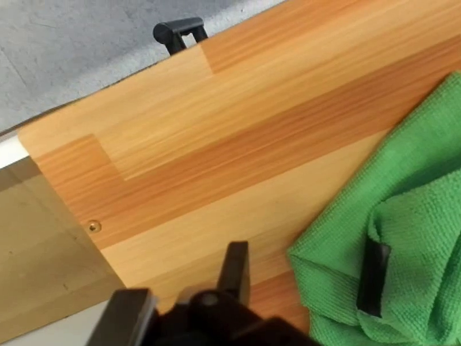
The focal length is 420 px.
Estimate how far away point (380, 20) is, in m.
0.20
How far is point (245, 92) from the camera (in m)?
0.21
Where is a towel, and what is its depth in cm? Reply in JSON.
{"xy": [433, 198], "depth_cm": 20.8}
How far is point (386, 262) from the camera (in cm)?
23.4
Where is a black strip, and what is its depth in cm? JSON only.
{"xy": [377, 251], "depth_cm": 23.4}
